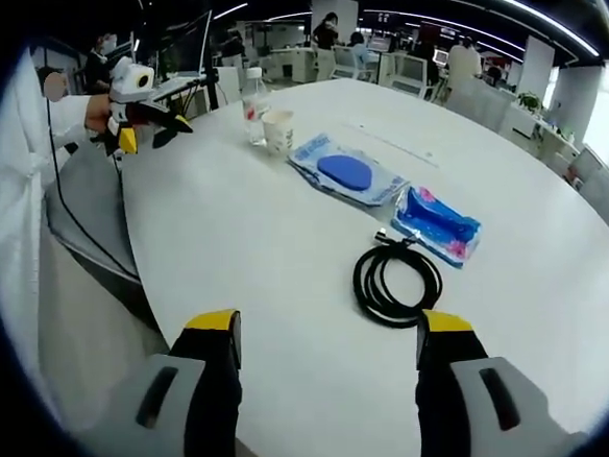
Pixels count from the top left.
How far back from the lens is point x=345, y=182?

Point x=345, y=182 sits about 357 millimeters away.

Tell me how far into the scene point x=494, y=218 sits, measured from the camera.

Roughly 303 millimeters from the viewpoint.

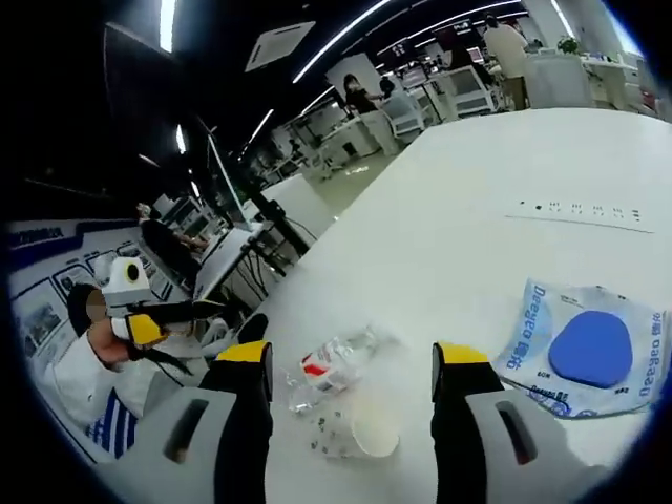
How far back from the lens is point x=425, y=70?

Point x=425, y=70 sits about 2334 millimeters away.

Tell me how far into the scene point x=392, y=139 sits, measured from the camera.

Roughly 3124 millimeters from the viewpoint.

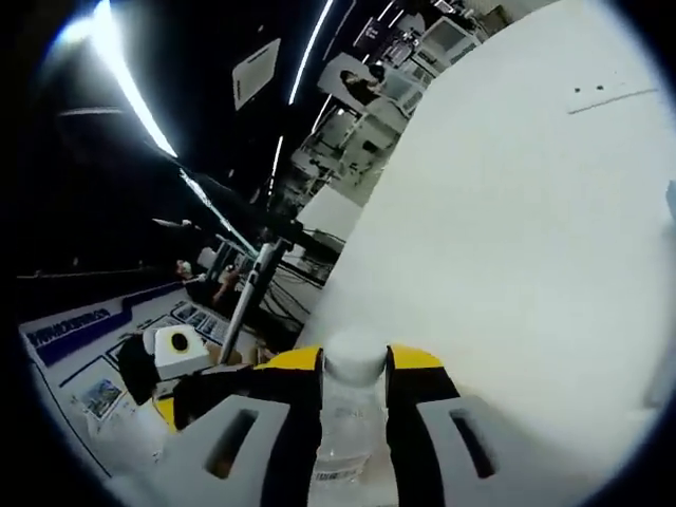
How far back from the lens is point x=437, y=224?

Point x=437, y=224 sits about 256 millimeters away.

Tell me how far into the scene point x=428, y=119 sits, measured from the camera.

Roughly 484 millimeters from the viewpoint.

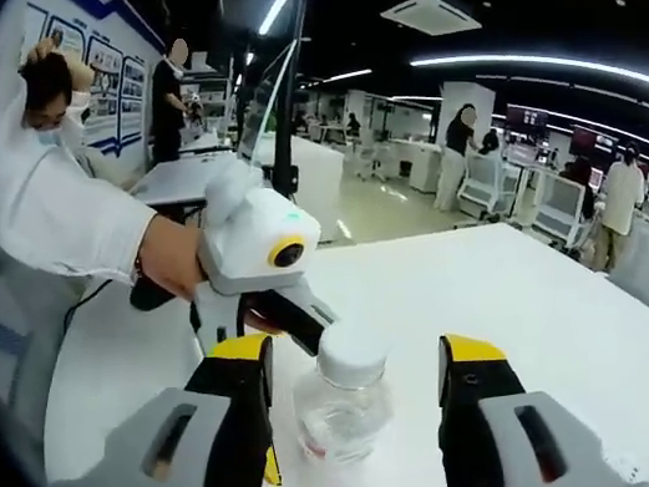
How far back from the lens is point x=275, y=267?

Point x=275, y=267 sits about 170 millimeters away.

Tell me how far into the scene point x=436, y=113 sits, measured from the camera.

Roughly 4707 millimeters from the viewpoint.

